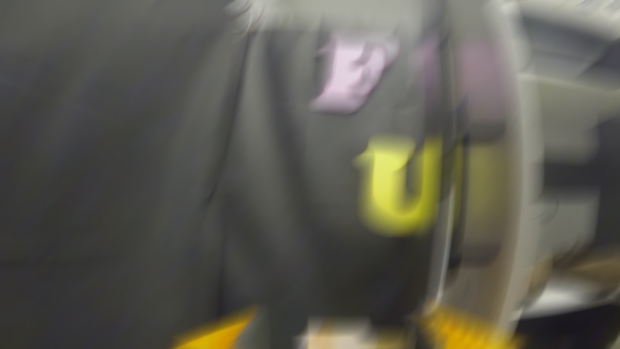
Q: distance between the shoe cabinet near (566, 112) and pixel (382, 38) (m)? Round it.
0.85 meters

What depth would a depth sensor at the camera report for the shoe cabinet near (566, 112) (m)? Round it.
0.52 meters

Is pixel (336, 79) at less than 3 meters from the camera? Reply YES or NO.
YES

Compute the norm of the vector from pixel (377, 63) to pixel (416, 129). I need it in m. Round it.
0.35 meters

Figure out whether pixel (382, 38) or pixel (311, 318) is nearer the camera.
pixel (311, 318)

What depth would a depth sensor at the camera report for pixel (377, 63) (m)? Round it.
1.08 meters

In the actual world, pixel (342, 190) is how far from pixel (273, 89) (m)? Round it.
0.51 meters

